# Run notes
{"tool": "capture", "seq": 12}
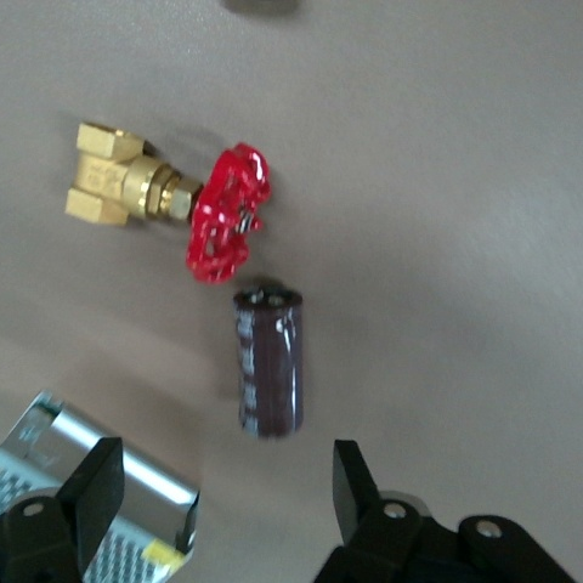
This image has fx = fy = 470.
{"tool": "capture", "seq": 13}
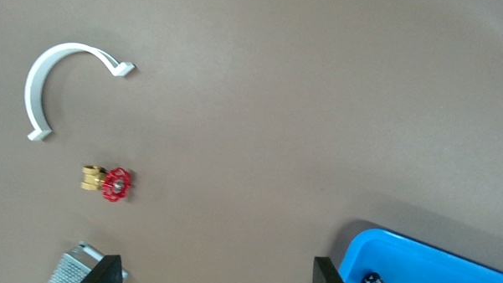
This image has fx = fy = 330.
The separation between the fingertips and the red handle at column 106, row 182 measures 0.349m.
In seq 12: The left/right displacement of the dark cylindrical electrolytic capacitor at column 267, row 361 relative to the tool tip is 0.015m to the right.
